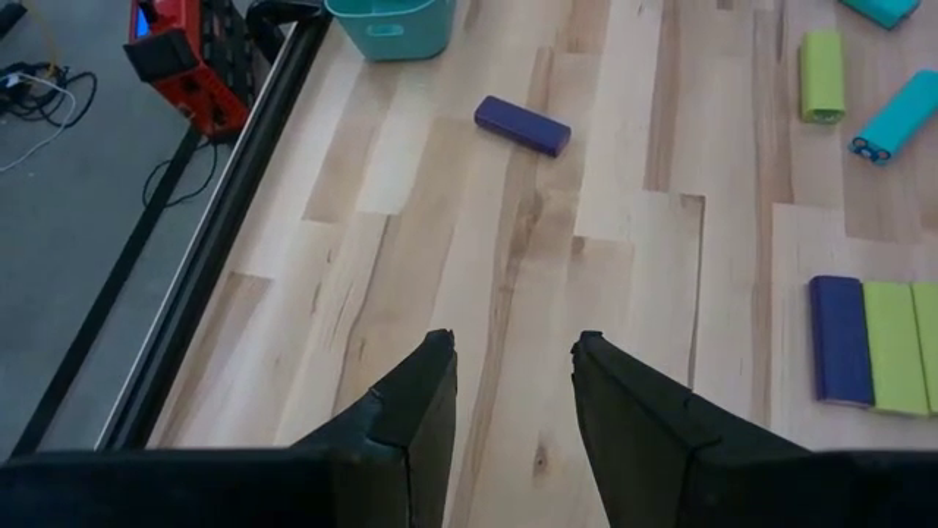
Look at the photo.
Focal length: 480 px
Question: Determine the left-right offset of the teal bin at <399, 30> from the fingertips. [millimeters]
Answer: Left by 74mm.

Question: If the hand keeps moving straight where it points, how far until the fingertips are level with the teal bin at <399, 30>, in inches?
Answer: Roughly 13.7in.

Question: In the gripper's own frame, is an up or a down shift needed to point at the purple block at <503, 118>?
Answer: Up.

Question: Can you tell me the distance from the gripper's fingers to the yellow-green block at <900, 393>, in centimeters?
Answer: Roughly 27.6cm.

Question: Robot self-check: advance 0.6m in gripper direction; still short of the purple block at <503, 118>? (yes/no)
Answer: No.

